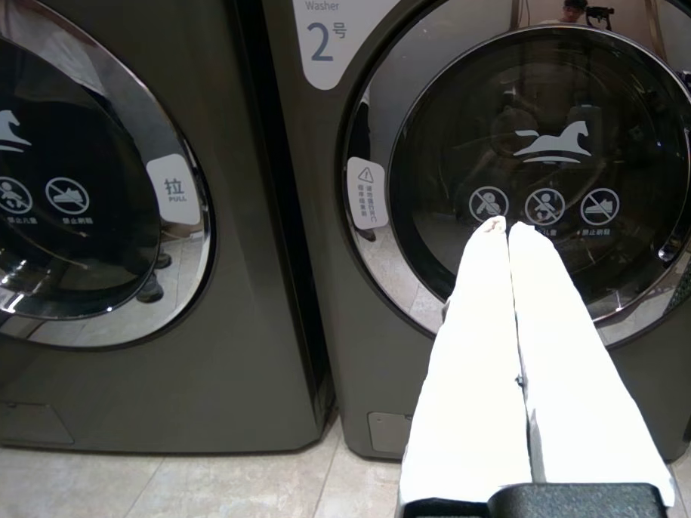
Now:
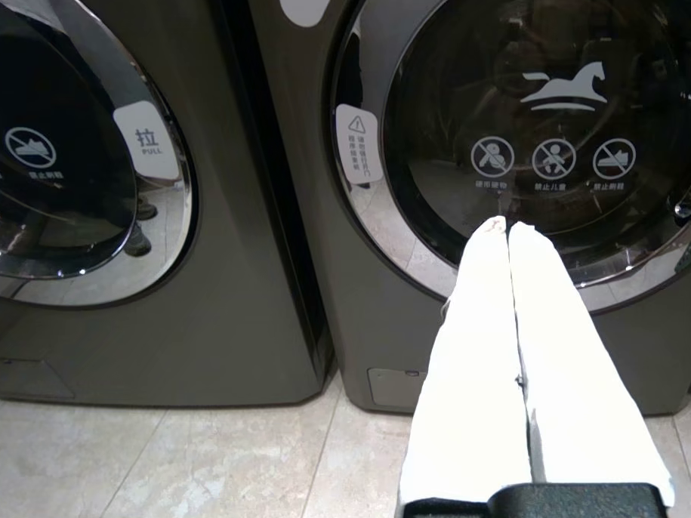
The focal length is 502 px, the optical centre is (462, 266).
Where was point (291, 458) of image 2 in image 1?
[287, 506]
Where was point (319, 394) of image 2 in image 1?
[318, 442]
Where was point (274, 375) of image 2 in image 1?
[275, 420]
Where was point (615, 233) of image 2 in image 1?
[605, 278]
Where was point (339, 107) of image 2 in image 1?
[350, 160]
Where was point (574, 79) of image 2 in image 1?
[561, 136]
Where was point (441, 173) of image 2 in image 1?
[442, 225]
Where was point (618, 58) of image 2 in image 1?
[600, 120]
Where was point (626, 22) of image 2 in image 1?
[605, 87]
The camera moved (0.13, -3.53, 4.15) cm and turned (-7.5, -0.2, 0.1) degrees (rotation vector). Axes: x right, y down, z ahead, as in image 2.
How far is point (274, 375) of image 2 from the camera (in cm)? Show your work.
Match in image 1: (275, 420)
Lens distortion: small
Corrected for the turn = (275, 420) rotated by (7.5, 0.2, -0.1) degrees = (283, 351)
Disparity in y = 351 - 375 = -24 px
Pixels from centre = 351 - 266 = 85 px
Depth = (focal length · move down - pixels from centre · move ahead) / disparity = (502 · (-3.53) - 85 · 4.15) / (-24) = (-1772.06 - 352.75) / (-24) = -2124.81 / (-24) = 88.5 cm
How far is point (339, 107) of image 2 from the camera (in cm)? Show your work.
Match in image 1: (350, 160)
Lens distortion: small
Corrected for the turn = (350, 160) rotated by (7.5, 0.2, -0.1) degrees = (347, 89)
Disparity in y = 89 - 107 = -18 px
Pixels from centre = 89 - 266 = -177 px
Depth = (focal length · move down - pixels from centre · move ahead) / disparity = (502 · (-3.53) - (-177) · 4.15) / (-18) = (-1772.06 - (-734.55)) / (-18) = -1037.51 / (-18) = 57.6 cm
